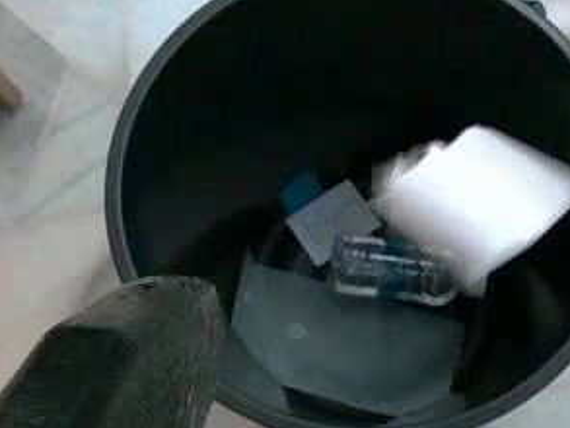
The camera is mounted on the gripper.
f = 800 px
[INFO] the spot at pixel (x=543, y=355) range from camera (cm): 40.7
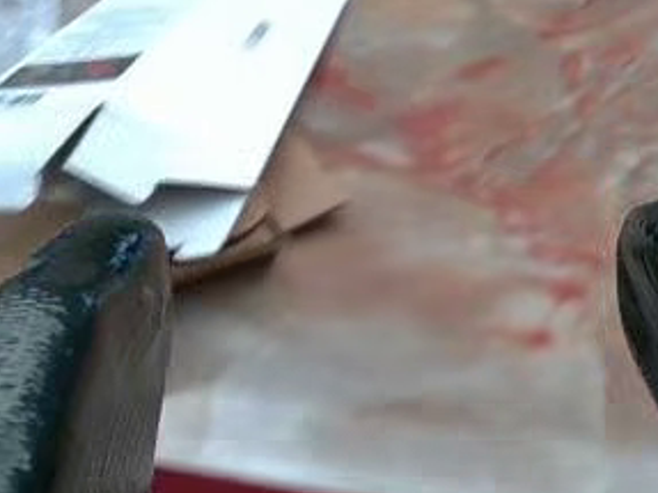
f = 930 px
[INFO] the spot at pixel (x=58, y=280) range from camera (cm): 7.3
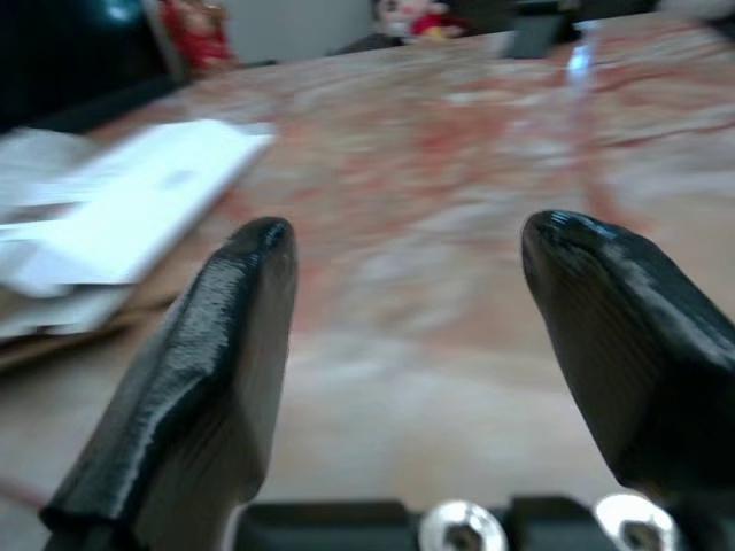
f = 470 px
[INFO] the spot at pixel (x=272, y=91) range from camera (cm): 74.0
